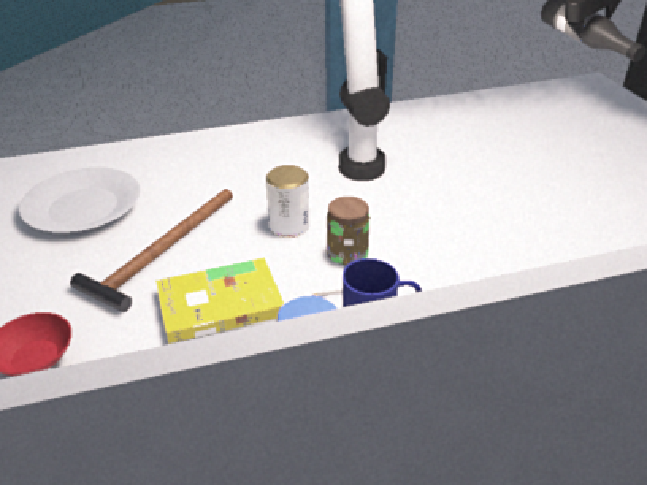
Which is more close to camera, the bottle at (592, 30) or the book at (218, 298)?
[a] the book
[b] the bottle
[a]
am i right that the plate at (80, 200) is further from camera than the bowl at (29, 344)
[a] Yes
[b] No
[a]
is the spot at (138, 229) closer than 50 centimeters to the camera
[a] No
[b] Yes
[a]
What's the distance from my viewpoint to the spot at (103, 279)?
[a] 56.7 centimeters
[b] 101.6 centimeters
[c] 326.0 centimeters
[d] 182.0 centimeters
[b]
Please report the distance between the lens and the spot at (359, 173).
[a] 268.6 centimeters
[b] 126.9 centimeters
[b]
